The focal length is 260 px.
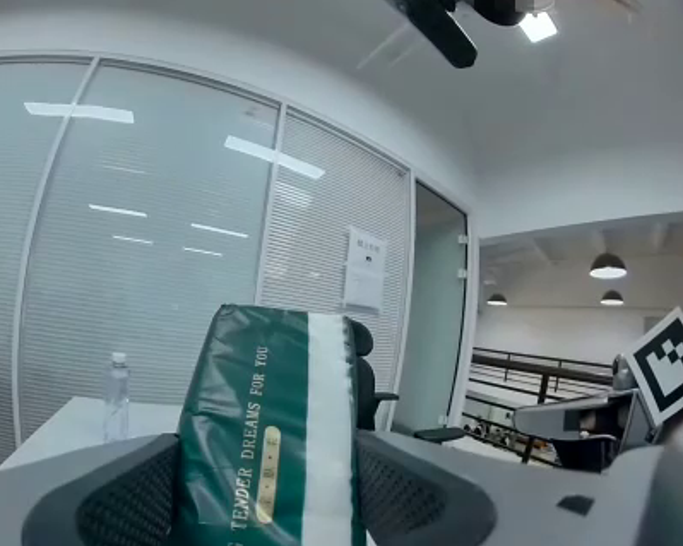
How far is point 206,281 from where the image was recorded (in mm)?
1070

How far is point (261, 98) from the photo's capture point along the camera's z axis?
4.523 feet

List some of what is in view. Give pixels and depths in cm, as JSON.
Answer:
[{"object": "tissue pack", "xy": [267, 512], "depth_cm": 5.6}]

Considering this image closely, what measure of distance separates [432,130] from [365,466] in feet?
9.39

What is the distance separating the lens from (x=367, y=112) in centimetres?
191.7

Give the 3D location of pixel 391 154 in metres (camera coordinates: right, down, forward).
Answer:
(0.392, -0.873, 1.941)

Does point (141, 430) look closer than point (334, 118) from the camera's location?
Yes

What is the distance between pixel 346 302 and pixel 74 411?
139.2 centimetres

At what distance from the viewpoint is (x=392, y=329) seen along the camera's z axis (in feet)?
5.81

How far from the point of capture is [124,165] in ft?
2.93

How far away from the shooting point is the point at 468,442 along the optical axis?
234.7 centimetres

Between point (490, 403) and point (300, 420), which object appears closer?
point (300, 420)

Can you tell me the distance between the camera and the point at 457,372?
229.7 centimetres

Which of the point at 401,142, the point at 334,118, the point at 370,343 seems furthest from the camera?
the point at 401,142

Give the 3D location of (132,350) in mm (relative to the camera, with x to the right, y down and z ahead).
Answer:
(-873, 315, 823)

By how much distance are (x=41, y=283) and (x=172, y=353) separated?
67.6 centimetres

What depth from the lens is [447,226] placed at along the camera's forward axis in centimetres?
253.4

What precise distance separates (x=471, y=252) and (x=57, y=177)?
3.11m
